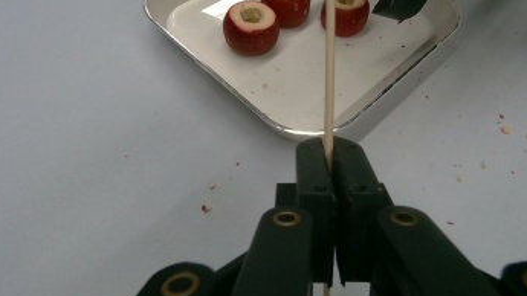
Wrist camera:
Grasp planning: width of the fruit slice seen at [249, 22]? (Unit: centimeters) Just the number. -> 3.0
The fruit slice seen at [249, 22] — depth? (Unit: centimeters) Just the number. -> 19.0
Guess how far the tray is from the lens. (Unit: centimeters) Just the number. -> 18.3
